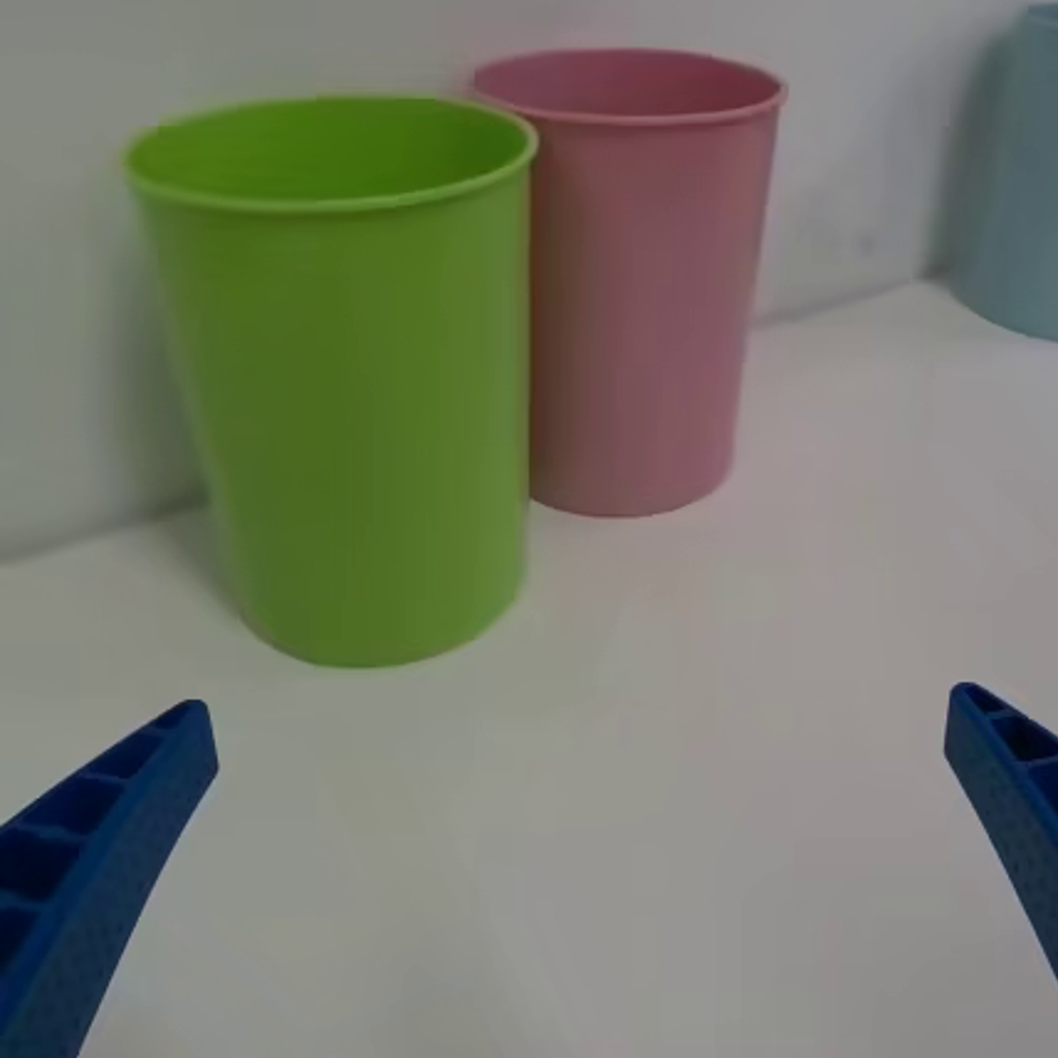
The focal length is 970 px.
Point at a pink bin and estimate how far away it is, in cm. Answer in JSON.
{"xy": [636, 295], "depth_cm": 47.5}
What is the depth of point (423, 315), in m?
0.361
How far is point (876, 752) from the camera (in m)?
0.410
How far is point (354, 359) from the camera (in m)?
0.358
